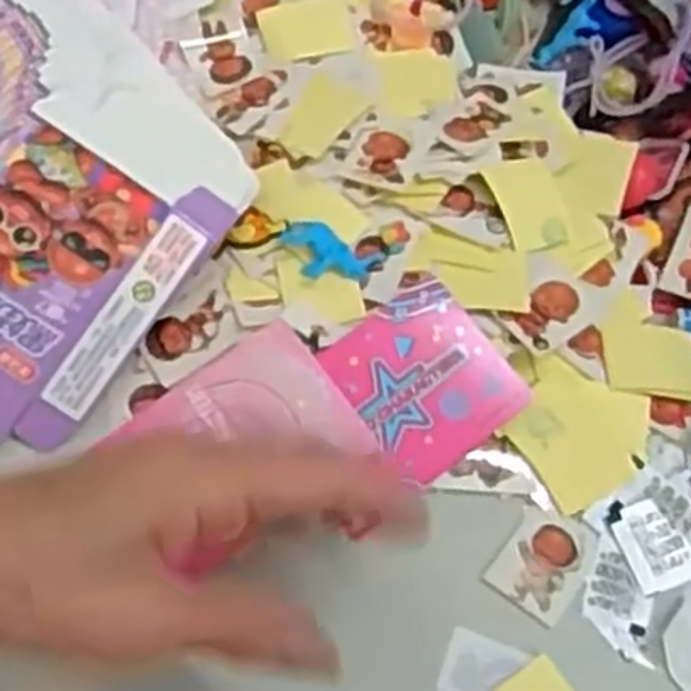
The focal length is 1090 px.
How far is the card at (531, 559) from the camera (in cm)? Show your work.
Endpoints: (573, 518), (518, 607)
Real size ≈ 3.8 cm
Size in pixels = √((573 - 518)² + (607 - 518)²) = 105 px
Depth = focal length × real size / size in pixels = 1090 × 3.8 / 105 = 39.4 cm
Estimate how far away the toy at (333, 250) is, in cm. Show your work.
Endpoints: (286, 225), (362, 280)
Real size ≈ 3.7 cm
Size in pixels = √((362 - 286)² + (280 - 225)²) = 94 px
Depth = focal length × real size / size in pixels = 1090 × 3.7 / 94 = 42.9 cm
